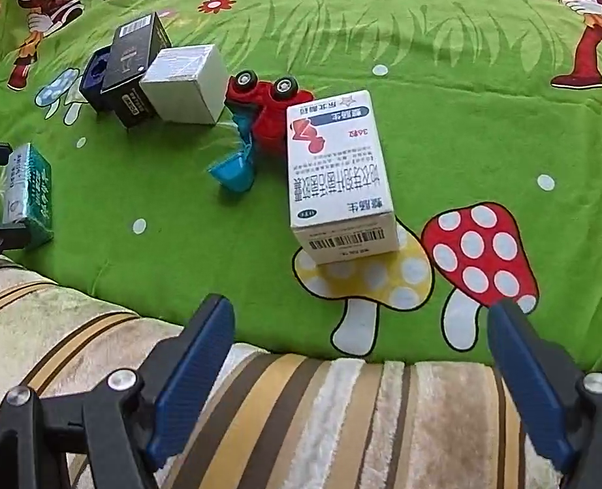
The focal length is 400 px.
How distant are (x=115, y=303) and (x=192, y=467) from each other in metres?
0.129

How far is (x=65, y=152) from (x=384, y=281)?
0.854 ft

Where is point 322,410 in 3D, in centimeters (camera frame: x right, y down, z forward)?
(0.5, 5.5, 12.4)

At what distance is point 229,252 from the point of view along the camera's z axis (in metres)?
0.206

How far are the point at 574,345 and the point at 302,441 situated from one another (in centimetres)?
12.4

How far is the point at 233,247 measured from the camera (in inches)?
8.14

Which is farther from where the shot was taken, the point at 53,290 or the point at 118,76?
the point at 118,76

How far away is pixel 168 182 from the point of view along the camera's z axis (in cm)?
23.6

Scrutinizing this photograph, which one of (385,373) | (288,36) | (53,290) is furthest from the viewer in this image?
(288,36)

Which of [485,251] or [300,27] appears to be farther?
[300,27]

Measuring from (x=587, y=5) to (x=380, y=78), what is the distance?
205 millimetres

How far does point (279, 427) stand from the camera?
0.390 ft

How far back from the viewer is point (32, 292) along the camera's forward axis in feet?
0.606

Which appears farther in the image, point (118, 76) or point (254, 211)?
point (118, 76)

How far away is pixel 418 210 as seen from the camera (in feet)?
0.625

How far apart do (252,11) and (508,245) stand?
0.899 feet

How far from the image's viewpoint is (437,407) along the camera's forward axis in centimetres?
12.2

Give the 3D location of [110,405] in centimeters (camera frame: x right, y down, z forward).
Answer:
(-4.1, 3.4, 7.3)

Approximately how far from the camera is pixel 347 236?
16.2cm

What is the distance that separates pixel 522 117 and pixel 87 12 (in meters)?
0.467

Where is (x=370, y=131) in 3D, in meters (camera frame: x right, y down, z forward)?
(0.029, -0.048, 0.166)

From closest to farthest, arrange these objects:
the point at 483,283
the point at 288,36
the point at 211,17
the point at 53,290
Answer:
1. the point at 483,283
2. the point at 53,290
3. the point at 288,36
4. the point at 211,17

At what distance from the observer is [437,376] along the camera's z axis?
0.139 metres
